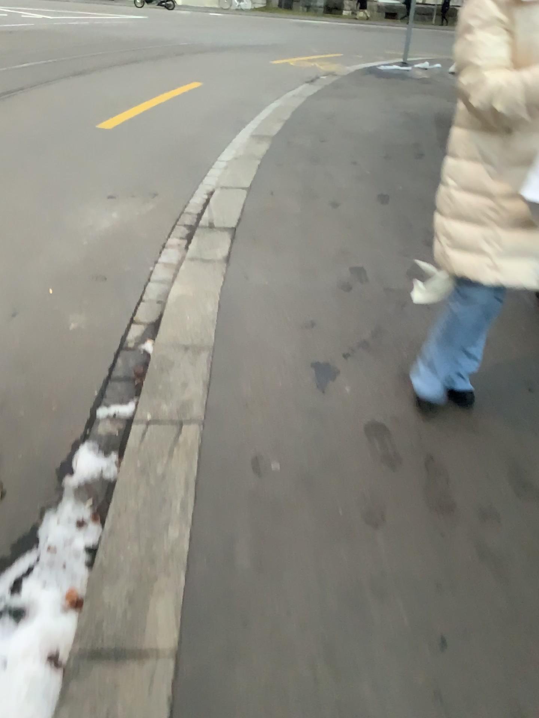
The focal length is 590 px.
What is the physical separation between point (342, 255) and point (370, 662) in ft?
7.77

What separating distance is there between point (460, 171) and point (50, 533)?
1.56 m

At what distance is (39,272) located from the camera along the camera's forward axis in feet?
10.4

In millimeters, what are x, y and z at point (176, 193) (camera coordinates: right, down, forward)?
(-669, -1153, 4328)

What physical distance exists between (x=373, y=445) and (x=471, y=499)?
0.34 m

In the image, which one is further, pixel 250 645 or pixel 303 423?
pixel 303 423

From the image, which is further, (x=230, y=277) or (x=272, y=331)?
(x=230, y=277)

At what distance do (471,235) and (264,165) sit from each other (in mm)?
3556

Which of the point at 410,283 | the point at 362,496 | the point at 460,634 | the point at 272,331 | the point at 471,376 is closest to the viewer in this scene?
the point at 460,634

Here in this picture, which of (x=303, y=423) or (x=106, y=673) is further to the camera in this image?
(x=303, y=423)

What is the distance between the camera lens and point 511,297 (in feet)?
8.21

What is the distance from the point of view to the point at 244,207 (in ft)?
13.3

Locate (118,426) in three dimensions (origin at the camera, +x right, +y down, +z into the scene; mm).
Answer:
(-543, 271, 2139)

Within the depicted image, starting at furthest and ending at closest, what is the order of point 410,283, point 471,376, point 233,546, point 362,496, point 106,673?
1. point 410,283
2. point 471,376
3. point 362,496
4. point 233,546
5. point 106,673

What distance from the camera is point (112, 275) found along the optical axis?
3.16m

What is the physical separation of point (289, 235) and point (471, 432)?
1.92 m

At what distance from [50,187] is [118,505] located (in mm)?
3208

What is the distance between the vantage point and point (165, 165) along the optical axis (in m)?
4.88

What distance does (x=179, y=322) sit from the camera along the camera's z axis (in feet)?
8.57

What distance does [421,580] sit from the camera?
152 cm

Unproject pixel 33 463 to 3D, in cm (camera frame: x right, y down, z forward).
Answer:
(-78, 37, 197)

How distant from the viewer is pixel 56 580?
5.19 feet

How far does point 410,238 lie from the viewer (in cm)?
360
